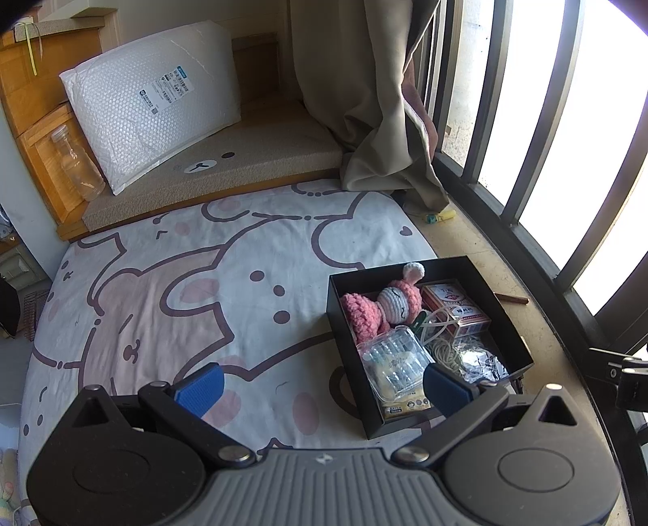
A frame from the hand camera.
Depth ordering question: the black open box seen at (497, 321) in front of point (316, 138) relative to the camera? yes
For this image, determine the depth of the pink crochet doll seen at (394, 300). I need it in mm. approximately 343 mm
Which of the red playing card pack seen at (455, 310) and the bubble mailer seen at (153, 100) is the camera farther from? the bubble mailer
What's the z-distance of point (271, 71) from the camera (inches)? approximately 31.3 in
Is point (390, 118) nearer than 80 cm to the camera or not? yes
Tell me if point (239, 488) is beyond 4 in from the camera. no
